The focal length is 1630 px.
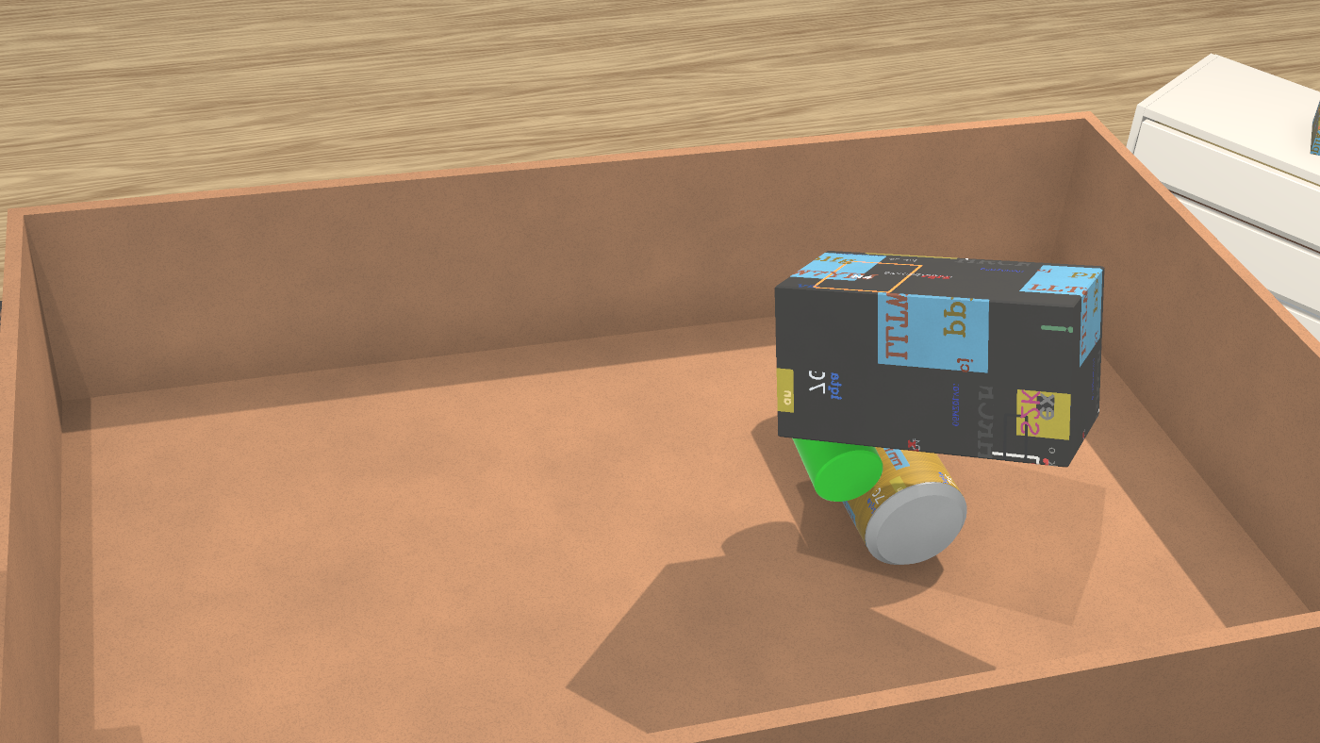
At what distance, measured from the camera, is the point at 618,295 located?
0.94 meters

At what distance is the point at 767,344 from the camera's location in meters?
0.95

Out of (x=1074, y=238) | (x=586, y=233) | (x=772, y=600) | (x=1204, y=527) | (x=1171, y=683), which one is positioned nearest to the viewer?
(x=1171, y=683)

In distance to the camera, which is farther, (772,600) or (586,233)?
(586,233)

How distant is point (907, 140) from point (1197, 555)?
10.96 inches

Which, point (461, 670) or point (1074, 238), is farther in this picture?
point (1074, 238)

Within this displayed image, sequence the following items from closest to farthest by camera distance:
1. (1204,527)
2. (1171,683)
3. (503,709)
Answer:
(1171,683)
(503,709)
(1204,527)

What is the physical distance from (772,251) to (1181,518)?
27.1cm

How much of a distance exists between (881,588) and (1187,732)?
185 millimetres

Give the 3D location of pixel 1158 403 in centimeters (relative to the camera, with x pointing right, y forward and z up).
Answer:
(27.9, 91.3, -1.8)

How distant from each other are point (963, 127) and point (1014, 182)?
56mm

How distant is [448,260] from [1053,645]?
1.232ft

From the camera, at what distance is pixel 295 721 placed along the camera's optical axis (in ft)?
2.34

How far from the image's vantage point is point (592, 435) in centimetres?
88.0

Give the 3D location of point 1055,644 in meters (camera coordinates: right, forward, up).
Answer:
(0.188, 0.776, -0.130)

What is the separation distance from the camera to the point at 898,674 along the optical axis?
75.5 cm

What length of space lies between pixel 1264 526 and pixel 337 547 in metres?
0.47

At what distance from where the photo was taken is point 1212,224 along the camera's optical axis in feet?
7.07

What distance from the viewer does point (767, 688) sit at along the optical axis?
743 millimetres

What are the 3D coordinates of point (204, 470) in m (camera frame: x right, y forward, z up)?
(-0.234, 0.839, -0.051)

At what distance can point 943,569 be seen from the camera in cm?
81.2

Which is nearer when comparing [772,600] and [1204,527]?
[772,600]

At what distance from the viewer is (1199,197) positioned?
2149 millimetres
